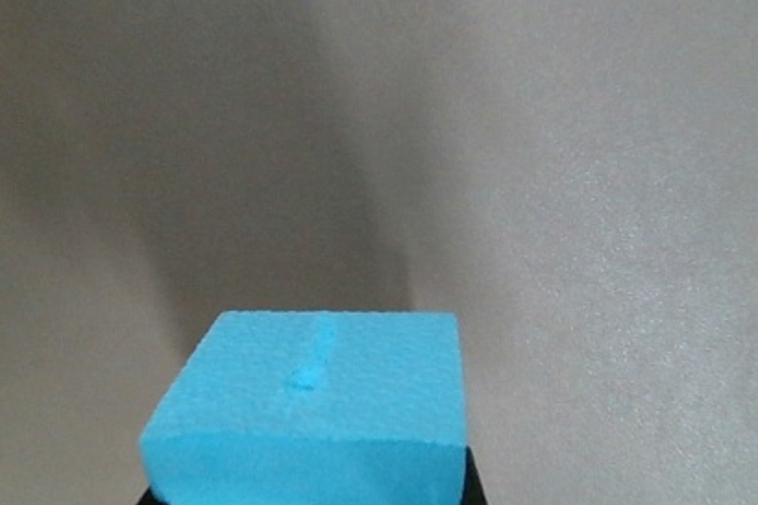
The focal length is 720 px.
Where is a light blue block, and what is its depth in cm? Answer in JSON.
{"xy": [304, 446], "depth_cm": 12.3}
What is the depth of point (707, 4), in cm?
19.3
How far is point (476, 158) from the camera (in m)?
0.206
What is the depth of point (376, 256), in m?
0.214
